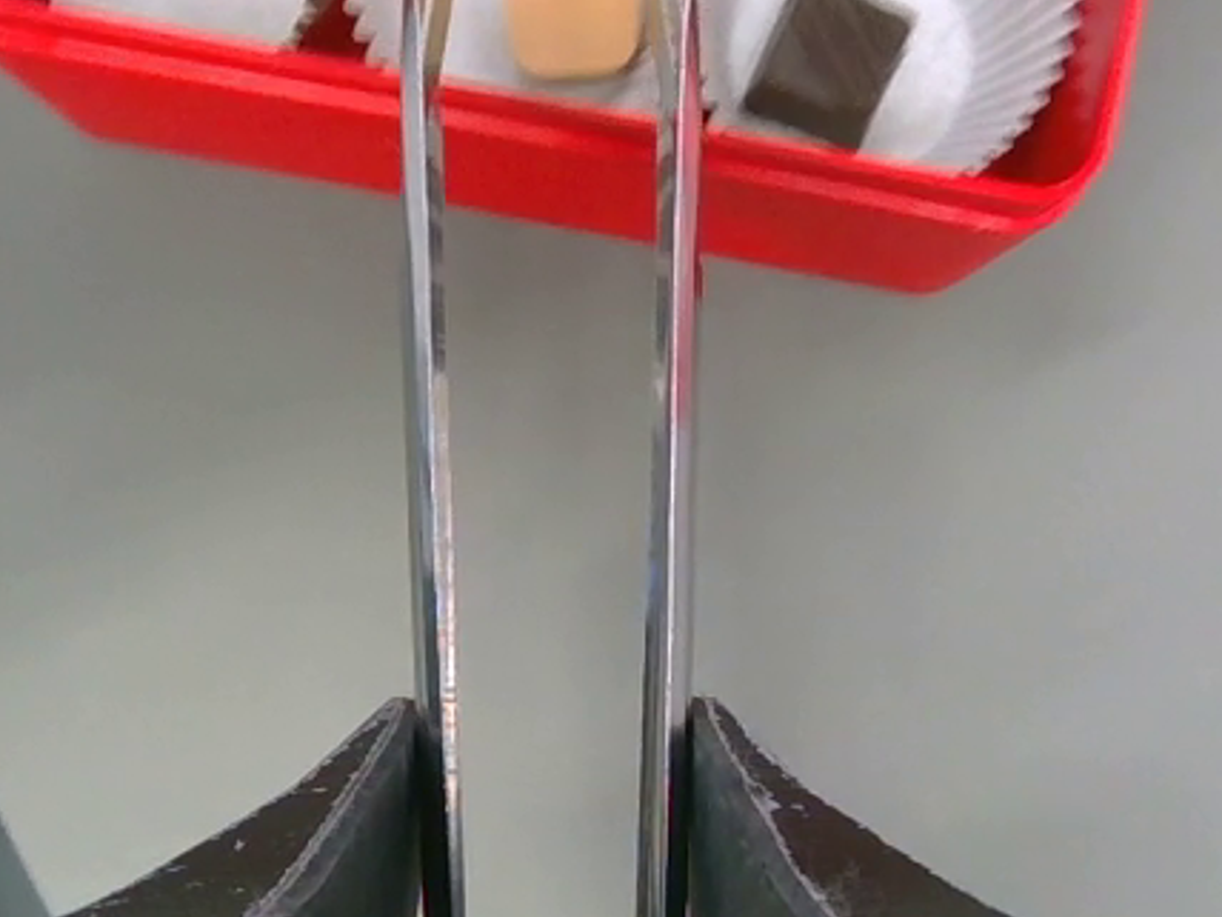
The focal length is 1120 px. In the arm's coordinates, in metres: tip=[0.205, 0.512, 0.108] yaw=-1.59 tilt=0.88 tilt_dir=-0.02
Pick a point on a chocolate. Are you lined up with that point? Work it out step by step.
Chocolate: at (832, 52)
Going straight down, the gripper lands at: (555, 666)
Gap right in the image ≈ 0.054 m
Gap up in the image ≈ 0.123 m
Image right, in the arm's axes = (cos(yaw), sin(yaw)) = (cos(-1.59), sin(-1.59)) = (-0.019, -1.000)
Image up, in the arm's axes = (-sin(yaw), cos(yaw)) = (1.000, -0.019)
Move = gap right · image right + gap up · image up = 0.054 · (-0.019, -1.000) + 0.123 · (1.000, -0.019) = (0.122, -0.056) m
Goal = tip + move = (0.205, 0.512) + (0.122, -0.056) = (0.327, 0.456) m
Length of the move = √(0.122² + (-0.056)²) = 0.134 m
Lined up (within 0.02 m)? 0.134 ≥ 0.02, so no
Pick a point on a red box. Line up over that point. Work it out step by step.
Red box: at (312, 109)
Going straight down, the gripper lands at: (555, 666)
Gap right in the image ≈ -0.043 m
Gap up in the image ≈ 0.097 m
Image right, in the arm's axes = (cos(yaw), sin(yaw)) = (cos(-1.59), sin(-1.59)) = (-0.019, -1.000)
Image up, in the arm's axes = (-sin(yaw), cos(yaw)) = (1.000, -0.019)
Move = gap right · image right + gap up · image up = -0.043 · (-0.019, -1.000) + 0.097 · (1.000, -0.019) = (0.098, 0.041) m
Goal = tip + move = (0.205, 0.512) + (0.098, 0.041) = (0.303, 0.553) m
Length of the move = √(0.098² + 0.041²) = 0.106 m
Lined up before moving (within 0.02 m)? 0.106 ≥ 0.02, so no
